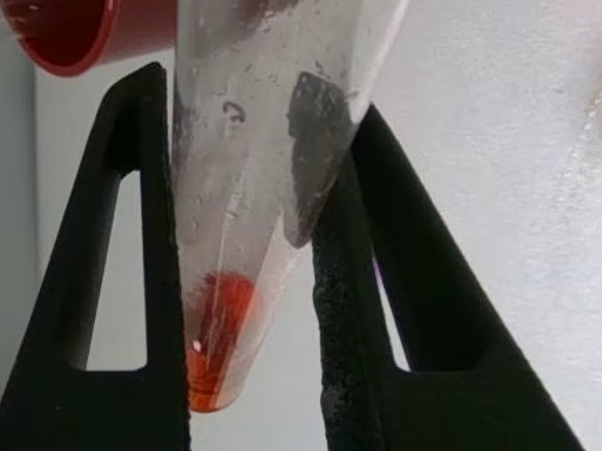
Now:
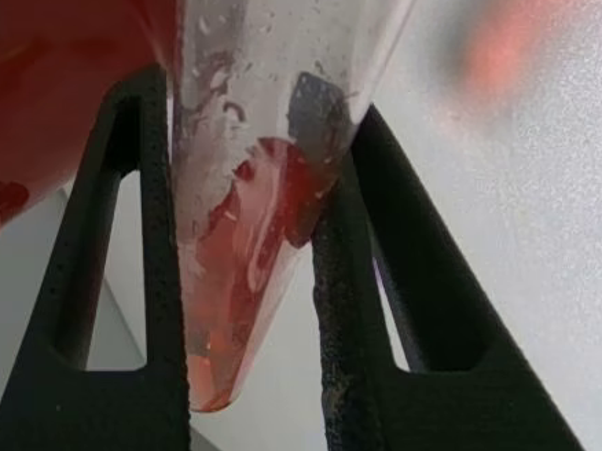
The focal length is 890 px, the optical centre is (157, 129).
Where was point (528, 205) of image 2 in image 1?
[598, 181]
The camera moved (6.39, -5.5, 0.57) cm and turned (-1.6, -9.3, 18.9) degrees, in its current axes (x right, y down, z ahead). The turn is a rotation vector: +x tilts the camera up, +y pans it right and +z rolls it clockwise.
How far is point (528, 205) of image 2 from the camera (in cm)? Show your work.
Match in image 1: (598, 181)
Lens distortion: small
With the camera's turn undone = (598, 181) rotated by (1.6, 9.3, -18.9) degrees = (781, -25)
Disparity in x = 781 − 528 = 253 px
Pixels from centre = 781 − 157 = 624 px
Depth = (focal length × move right − pixels from centre × move ahead) ÷ disparity = (890 × 6.39 − 624 × 0.57) ÷ 253 = (5687.1 − 355.68) ÷ 253 = 5331.42 ÷ 253 = 21.1 cm
